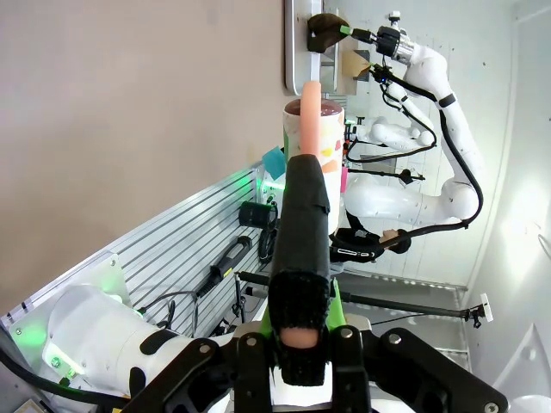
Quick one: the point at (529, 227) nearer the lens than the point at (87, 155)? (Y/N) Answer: N
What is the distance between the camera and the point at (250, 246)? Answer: About 1001 mm from the camera.
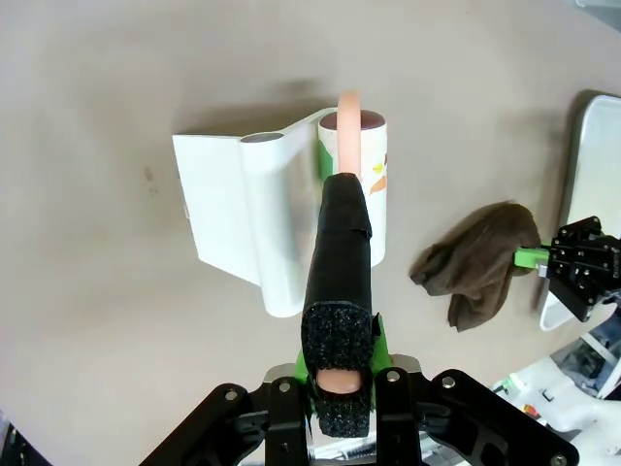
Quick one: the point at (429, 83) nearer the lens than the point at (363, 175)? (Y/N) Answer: N
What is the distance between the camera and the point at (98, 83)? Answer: About 195 mm from the camera.
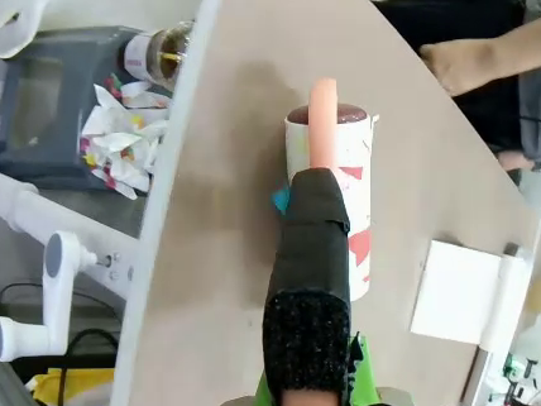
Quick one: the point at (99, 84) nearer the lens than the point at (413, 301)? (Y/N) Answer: N
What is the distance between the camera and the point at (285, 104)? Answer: About 252 mm from the camera.
